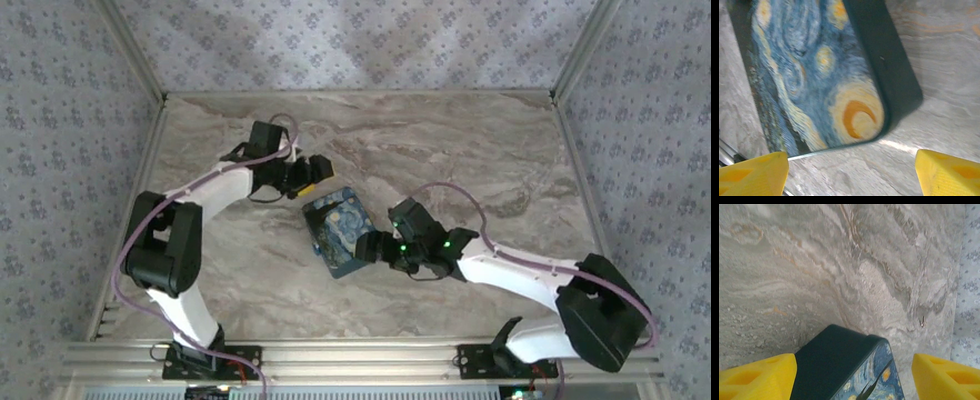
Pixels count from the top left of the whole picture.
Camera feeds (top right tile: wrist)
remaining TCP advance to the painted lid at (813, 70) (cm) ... 2.7
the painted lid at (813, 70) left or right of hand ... left
